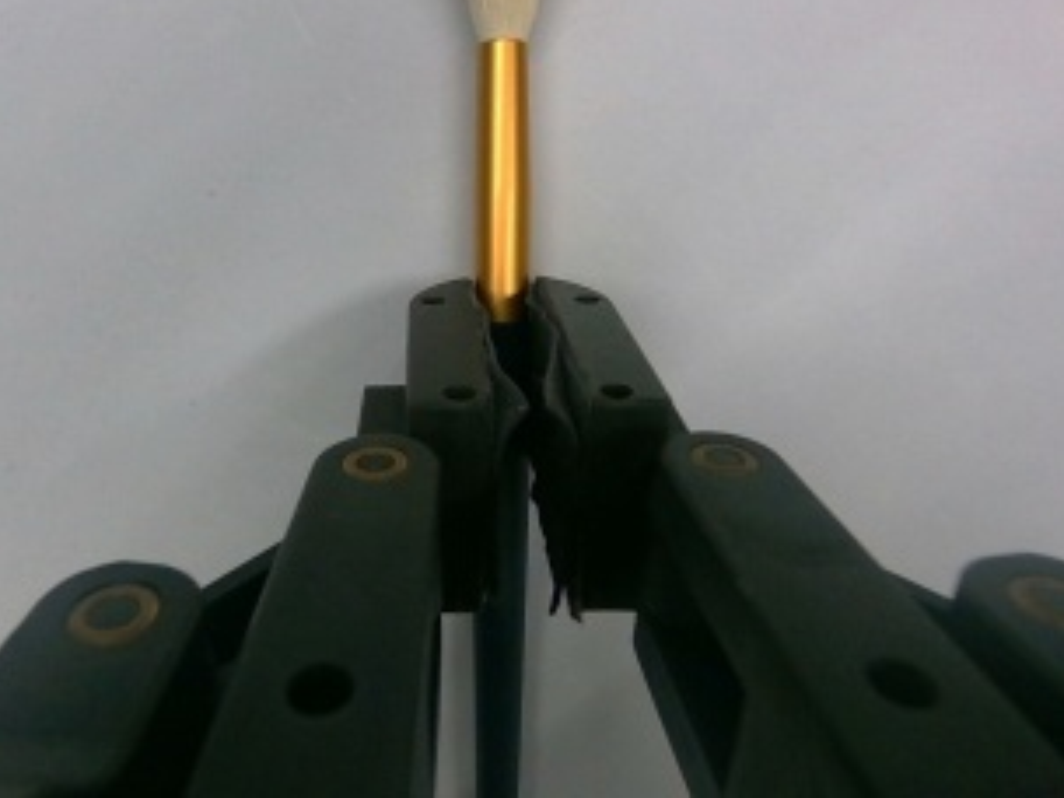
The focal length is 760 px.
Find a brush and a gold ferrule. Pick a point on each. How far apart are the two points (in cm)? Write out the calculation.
Brush: pixel (498, 89), depth ≈ 10.0 cm
Gold ferrule: pixel (505, 204), depth ≈ 10.2 cm
Difference across the image ≈ 1.5 cm
Depth difference = 10.2 - 10.0 = 0.2 cm
Straight-line distance = √(difference across the image² + depth difference²) = √(1.5² + 0.2²) = 1.5 cm
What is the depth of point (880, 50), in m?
0.104
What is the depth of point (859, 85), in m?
0.105
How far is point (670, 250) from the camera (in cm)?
10.8
